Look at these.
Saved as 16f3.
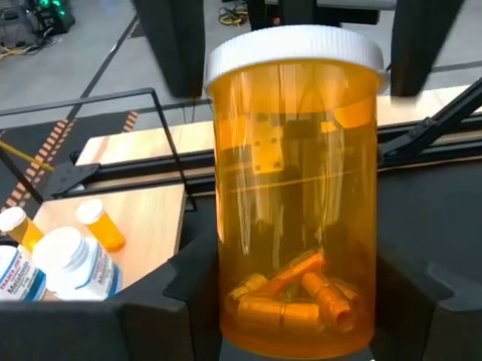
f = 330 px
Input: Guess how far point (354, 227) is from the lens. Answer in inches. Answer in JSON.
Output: {"value_in": 2.7}
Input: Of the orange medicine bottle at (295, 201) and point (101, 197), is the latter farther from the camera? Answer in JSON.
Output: {"value": true}
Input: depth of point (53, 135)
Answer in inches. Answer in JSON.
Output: {"value_in": 90.1}
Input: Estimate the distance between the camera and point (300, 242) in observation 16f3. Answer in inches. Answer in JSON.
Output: {"value_in": 2.6}
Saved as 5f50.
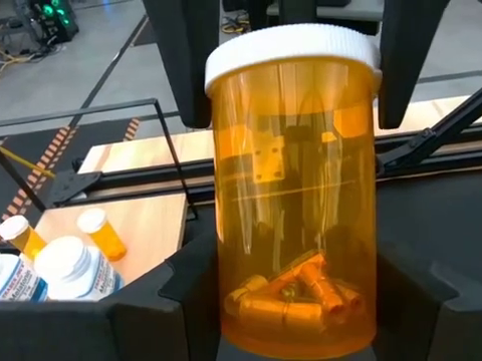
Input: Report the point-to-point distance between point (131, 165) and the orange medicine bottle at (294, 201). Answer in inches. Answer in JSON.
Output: {"value_in": 20.9}
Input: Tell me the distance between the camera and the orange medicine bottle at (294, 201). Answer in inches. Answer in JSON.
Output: {"value_in": 2.6}
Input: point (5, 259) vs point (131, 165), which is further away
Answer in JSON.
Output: {"value": "point (131, 165)"}
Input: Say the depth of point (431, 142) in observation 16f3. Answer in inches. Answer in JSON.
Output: {"value_in": 16.3}
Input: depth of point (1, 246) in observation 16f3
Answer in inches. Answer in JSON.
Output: {"value_in": 11.8}
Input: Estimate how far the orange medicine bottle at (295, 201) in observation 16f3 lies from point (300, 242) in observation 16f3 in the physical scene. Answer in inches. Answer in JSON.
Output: {"value_in": 0.3}
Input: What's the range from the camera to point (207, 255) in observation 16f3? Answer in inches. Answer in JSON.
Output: {"value_in": 3.1}
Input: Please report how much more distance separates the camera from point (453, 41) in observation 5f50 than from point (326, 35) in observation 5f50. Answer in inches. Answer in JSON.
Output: {"value_in": 98.1}
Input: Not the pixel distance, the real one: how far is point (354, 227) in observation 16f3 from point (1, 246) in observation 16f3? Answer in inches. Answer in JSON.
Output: {"value_in": 13.3}
